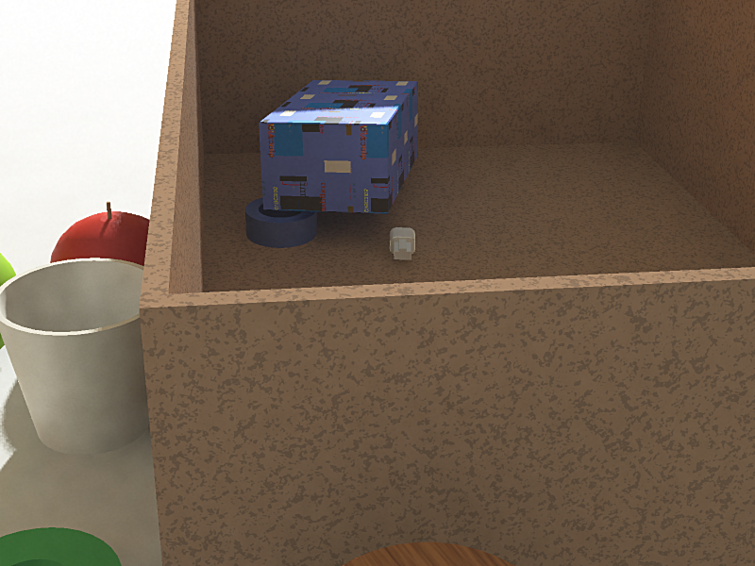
Where along the depth axis is the plug at (402, 242), counting from the camera?
A) 30.4cm
B) 19.7cm
C) 72.6cm
D) 47.0cm
C
need distance the surface at (419, 286) to the plug at (402, 242)
A) 27.7cm
B) 40.0cm
B
I need to know which is nearer the camera, the cup at (78, 368) or the box at (340, 146).
A) the box
B) the cup
B
Which of the surface at (54, 264) and the surface at (443, 371) is at the front, depth-wise?
A) the surface at (54, 264)
B) the surface at (443, 371)
B
Tell me how much more distant the surface at (340, 61) is than the surface at (419, 286).
A) 56.3cm
B) 90.2cm
A
Depth of the surface at (703, 132) from the viewer?
A) 374.8cm
B) 226.0cm
C) 82.2cm
D) 136.3cm
C
Could you tell me how far apart the box at (340, 146) and the cup at (78, 368) really are?
A) 17.9cm
B) 28.3cm
B
Work out how far the surface at (299, 77) is from the camera's viewpoint.
A) 193.5cm
B) 89.1cm
B
